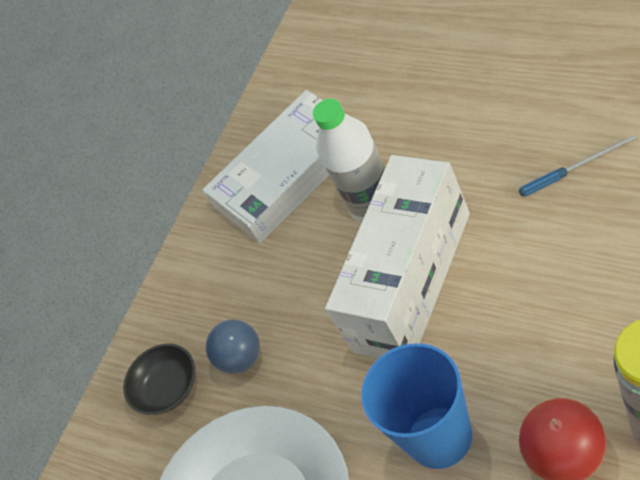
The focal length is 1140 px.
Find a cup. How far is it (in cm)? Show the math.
Pixel: (418, 403)
Opposite edges: (401, 346), (428, 467)
Span in the image = √((428 - 401)² + (467 - 346)²) = 124 px
Actual span ≈ 11.9 cm
Distance from the camera = focal length · actual span / span in the image = 1140 · 11.9 / 124 = 109.4 cm
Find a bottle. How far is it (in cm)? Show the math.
Pixel: (348, 156)
Opposite edges: (326, 169), (373, 144)
Span in the image = √((373 - 326)² + (169 - 144)²) = 53 px
Actual span ≈ 5.5 cm
Distance from the camera = focal length · actual span / span in the image = 1140 · 5.5 / 53 = 118.3 cm
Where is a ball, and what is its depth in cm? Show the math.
Pixel: (232, 346)
Opposite edges: (233, 319), (233, 373)
Span in the image = 373 - 319 = 54 px
Actual span ≈ 5.5 cm
Distance from the camera = focal length · actual span / span in the image = 1140 · 5.5 / 54 = 116.1 cm
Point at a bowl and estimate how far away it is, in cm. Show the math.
Pixel: (159, 379)
Opposite edges: (131, 407), (187, 351)
Span in the image = √((187 - 131)² + (407 - 351)²) = 79 px
Actual span ≈ 8.2 cm
Distance from the camera = focal length · actual span / span in the image = 1140 · 8.2 / 79 = 118.3 cm
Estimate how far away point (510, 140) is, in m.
1.247
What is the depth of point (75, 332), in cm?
239.4
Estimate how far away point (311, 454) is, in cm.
110.4
